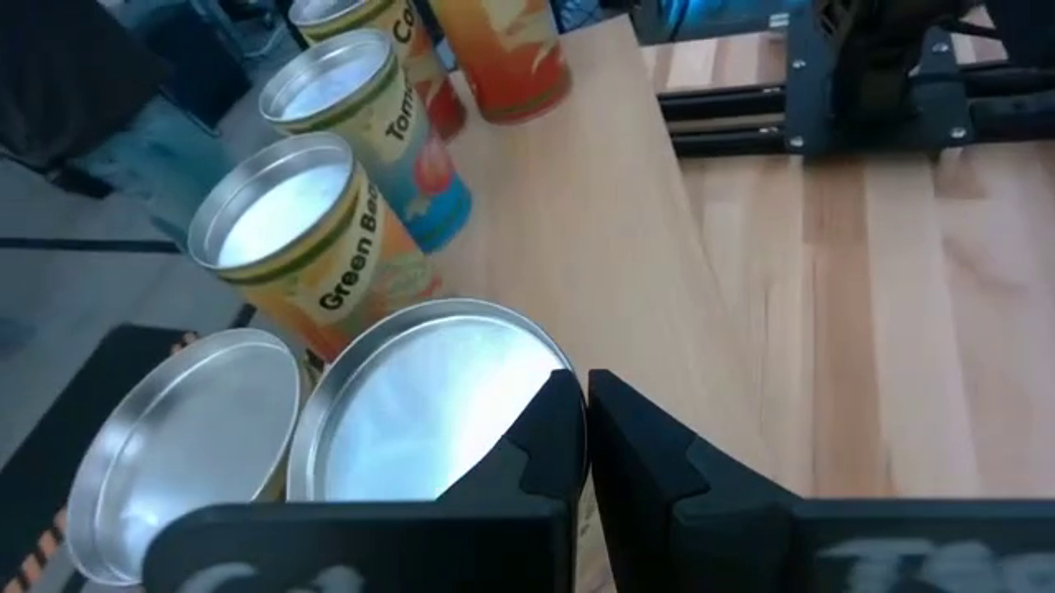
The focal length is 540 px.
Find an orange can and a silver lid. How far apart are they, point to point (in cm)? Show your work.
Orange can: pixel (503, 38), depth: about 28.1 cm
Silver lid: pixel (327, 73), depth: about 23.7 cm
Gap in the image plane: about 8.5 cm
Depth gap = 28.1 - 23.7 = 4.4 cm
Straight-line distance = sqrt(gap in the image plane^2 + depth gap^2) = sqrt(8.5^2 + 4.4^2) = 9.6 cm
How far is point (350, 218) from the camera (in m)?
0.177
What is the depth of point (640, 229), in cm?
24.5
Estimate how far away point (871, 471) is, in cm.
29.0
